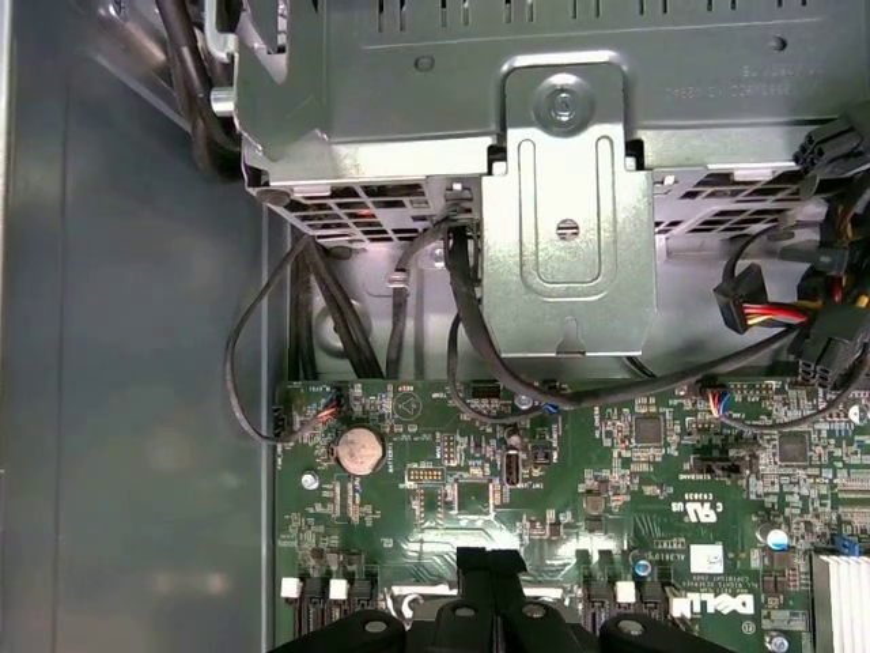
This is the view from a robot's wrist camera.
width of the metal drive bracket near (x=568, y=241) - 4.8 cm
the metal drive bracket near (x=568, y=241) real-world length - 8.3 cm
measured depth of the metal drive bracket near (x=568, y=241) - 15.1 cm
